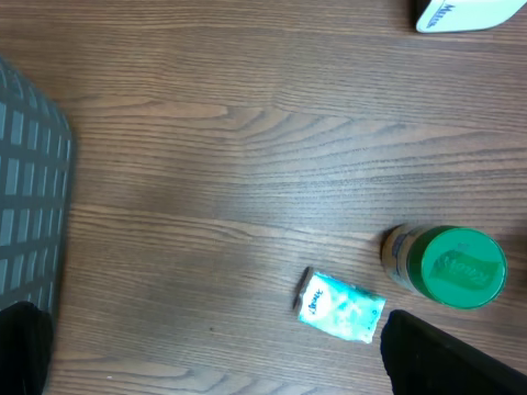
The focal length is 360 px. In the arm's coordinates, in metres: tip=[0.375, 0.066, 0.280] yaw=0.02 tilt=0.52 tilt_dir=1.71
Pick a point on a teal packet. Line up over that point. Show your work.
Teal packet: pixel (337, 307)
Going straight down, the gripper lands at: (230, 245)
Offset right in the image ≈ 0.104 m
Offset up in the image ≈ -0.057 m
Image right, in the arm's axes = (cos(yaw), sin(yaw)) = (cos(0.02), sin(0.02)) = (1.000, 0.020)
Image up, in the arm's axes = (-sin(yaw), cos(yaw)) = (-0.020, 1.000)
Move = offset right · image right + offset up · image up = 0.104 · (1.000, 0.020) + (-0.057) · (-0.020, 1.000) = (0.105, -0.055) m
Goal = tip + move = (0.375, 0.066) + (0.105, -0.055) = (0.480, 0.011) m
Length of the move = √(0.105² + (-0.055)²) = 0.119 m
Lined up to begin with (within 0.02 m)? 0.119 ≥ 0.02, so no
